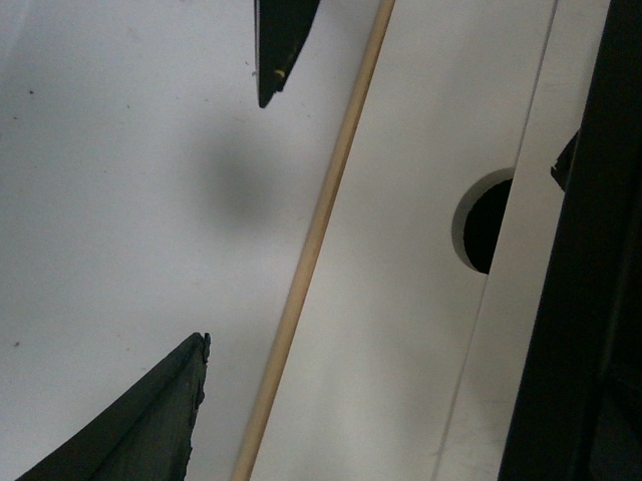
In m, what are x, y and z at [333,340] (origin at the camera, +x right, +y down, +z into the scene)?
(0.006, 0.048, 0.204)

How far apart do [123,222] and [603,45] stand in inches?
7.16

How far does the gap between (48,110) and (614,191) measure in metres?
0.19

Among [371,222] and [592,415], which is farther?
[371,222]

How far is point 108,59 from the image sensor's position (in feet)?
0.56

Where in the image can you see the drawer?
[401, 302]

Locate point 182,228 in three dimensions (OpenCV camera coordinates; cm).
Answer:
(-6.8, -0.8, 19.4)

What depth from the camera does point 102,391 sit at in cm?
17.7

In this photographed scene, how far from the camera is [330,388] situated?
0.20 m

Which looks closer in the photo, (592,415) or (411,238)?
(592,415)

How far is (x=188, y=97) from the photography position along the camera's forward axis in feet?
0.62

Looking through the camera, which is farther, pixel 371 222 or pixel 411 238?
pixel 371 222

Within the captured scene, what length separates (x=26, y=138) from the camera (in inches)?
6.14

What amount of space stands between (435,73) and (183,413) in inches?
7.37

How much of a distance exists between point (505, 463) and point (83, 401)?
17.0cm

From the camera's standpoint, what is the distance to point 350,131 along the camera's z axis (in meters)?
0.24

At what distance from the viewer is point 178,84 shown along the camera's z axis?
0.615ft

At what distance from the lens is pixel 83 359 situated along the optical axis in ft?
0.57
